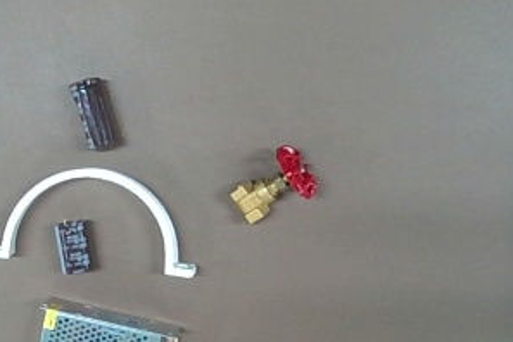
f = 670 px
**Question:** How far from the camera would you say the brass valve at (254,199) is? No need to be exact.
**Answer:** 0.60 meters

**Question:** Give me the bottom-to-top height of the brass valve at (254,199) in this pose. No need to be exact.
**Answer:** 0.04 meters

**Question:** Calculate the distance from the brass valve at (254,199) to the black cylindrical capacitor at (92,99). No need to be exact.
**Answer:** 0.17 meters

